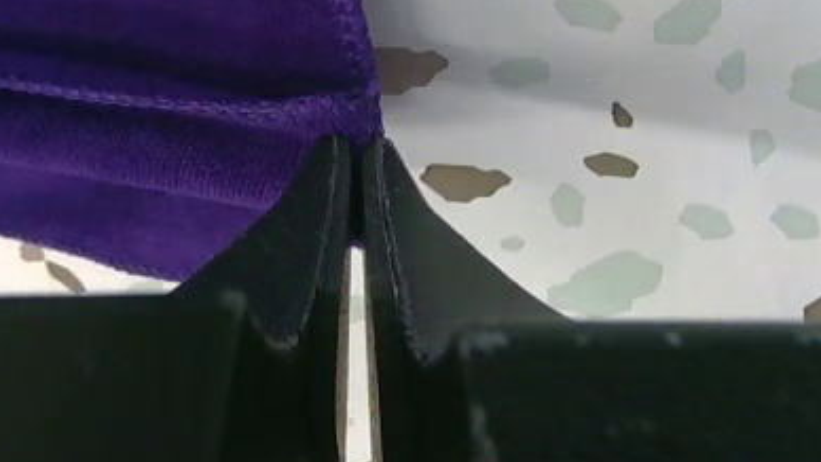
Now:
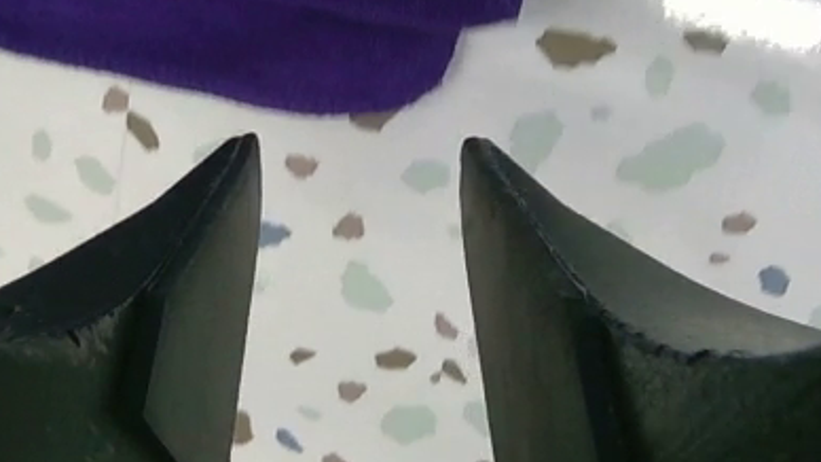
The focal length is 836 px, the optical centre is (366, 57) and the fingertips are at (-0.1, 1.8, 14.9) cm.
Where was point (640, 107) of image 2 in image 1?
[554, 236]
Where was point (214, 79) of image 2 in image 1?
[93, 242]
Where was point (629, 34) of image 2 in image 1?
[521, 164]
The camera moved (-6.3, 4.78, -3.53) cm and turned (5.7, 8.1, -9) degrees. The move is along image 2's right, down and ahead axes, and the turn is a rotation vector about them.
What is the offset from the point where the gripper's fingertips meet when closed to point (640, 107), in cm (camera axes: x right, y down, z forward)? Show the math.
In image 1: (554, 236)
Lens distortion: small
Corrected for the turn = (554, 236) rotated by (-5.7, -8.1, 9) degrees = (400, 339)
Disparity in x = 400 − 640 = -240 px
Pixels from centre = 400 − 366 = 34 px
Depth = (focal length × move right − pixels from centre × move ahead) ÷ disparity = (836 × (-6.3) − 34 × (-3.53)) ÷ (-240) = (-5266.8 − (-120.02)) ÷ (-240) = -5146.78 ÷ (-240) = 21.4 cm
Right of the camera = (x − centre x) × depth ÷ focal length = (640 − 366) × 21.4 ÷ 836 = 7.0 cm
Down from the camera = (y − centre y) × depth ÷ focal length = (107 − 57) × 21.4 ÷ 836 = 1.3 cm
Offset = (right, down, depth) − fingertips = (7.0, 1.3, 21.4) − (-0.1, 1.8, 14.9) = (7.1, -0.5, 6.5) cm
Would the fingertips close on that exact spot? no
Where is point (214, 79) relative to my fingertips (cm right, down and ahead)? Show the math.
In image 1: (93, 242)
Lens distortion: small
Corrected for the turn = (93, 242) rotated by (-5.7, -8.1, 9) degrees = (-90, 286)
Disparity in x = -90 − 214 = -304 px
Pixels from centre = -90 − 366 = -456 px
Depth = (focal length × move right − pixels from centre × move ahead) ÷ disparity = (836 × (-6.3) − (-456) × (-3.53)) ÷ (-304) = (-5266.8 − 1609.68) ÷ (-304) = -6876.48 ÷ (-304) = 22.6 cm
Right of the camera = (x − centre x) × depth ÷ focal length = (214 − 366) × 22.6 ÷ 836 = -4.1 cm
Down from the camera = (y − centre y) × depth ÷ focal length = (79 − 57) × 22.6 ÷ 836 = 0.6 cm
Offset = (right, down, depth) − fingertips = (-4.1, 0.6, 22.6) − (-0.1, 1.8, 14.9) = (-4.0, -1.2, 7.7) cm
Would the fingertips close on that exact spot? no
